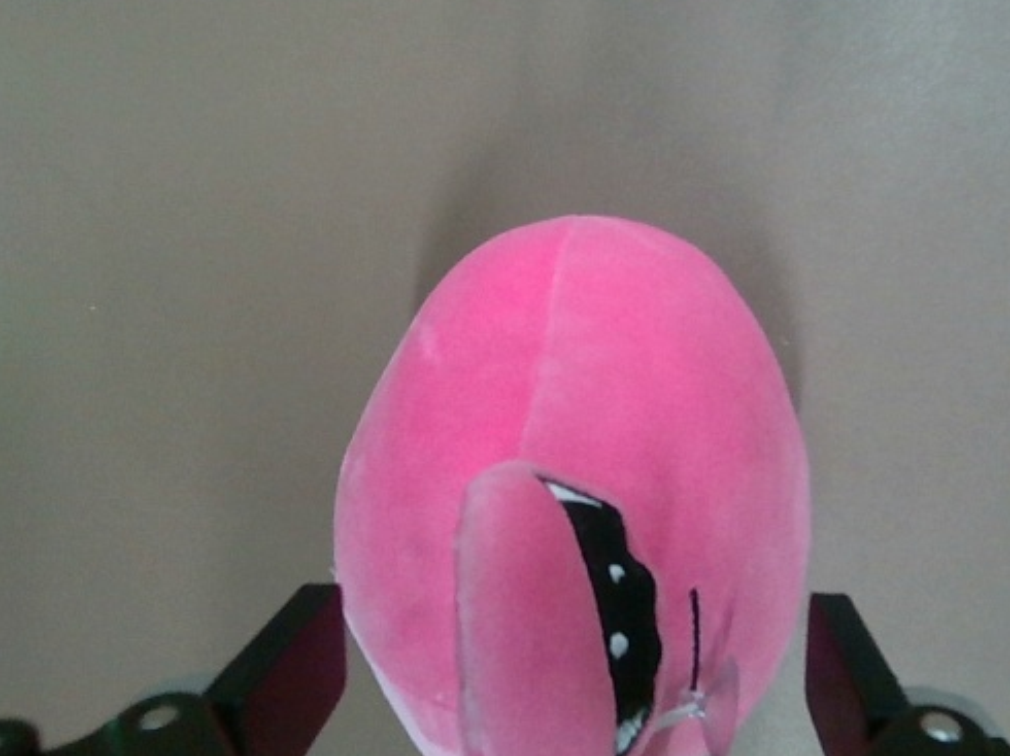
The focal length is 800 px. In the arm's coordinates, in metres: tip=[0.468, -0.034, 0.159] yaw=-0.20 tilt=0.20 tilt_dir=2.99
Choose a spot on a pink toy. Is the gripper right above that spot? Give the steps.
Pink toy: pixel (571, 497)
Spot straight below the gripper: (575, 642)
Gap right in the image ~ 0.001 m
Gap up in the image ~ 0.032 m
Image right, in the arm's axes = (cos(yaw), sin(yaw)) = (cos(-0.20), sin(-0.20)) = (0.980, -0.199)
Image up, in the arm's axes = (-sin(yaw), cos(yaw)) = (0.199, 0.980)
Move = gap right * image right + gap up * image up = 0.001 * (0.980, -0.199) + 0.032 * (0.199, 0.980) = (0.007, 0.031) m
Goal = tip + move = (0.468, -0.034) + (0.007, 0.031) = (0.475, -0.003) m
Length of the move = sqrt(0.007**2 + 0.031**2) = 0.032 m
Lined up (within 0.02 m)? 0.032 >= 0.02, so no
